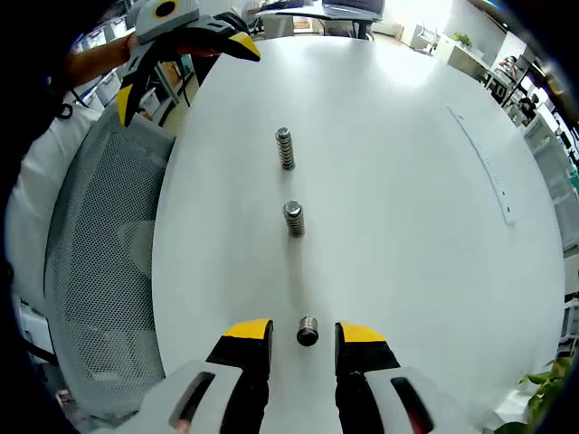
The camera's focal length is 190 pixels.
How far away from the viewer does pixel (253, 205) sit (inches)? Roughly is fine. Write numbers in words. eight inches
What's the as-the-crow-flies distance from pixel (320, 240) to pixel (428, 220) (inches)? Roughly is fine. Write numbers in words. five inches
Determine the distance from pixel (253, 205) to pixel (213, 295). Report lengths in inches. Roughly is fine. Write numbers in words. four inches
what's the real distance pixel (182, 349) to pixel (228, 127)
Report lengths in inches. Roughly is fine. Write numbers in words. twelve inches
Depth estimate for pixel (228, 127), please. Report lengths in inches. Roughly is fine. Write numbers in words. ten inches
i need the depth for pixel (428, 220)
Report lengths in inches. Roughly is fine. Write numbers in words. eight inches
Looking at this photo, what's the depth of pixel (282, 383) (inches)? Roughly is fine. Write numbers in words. six inches
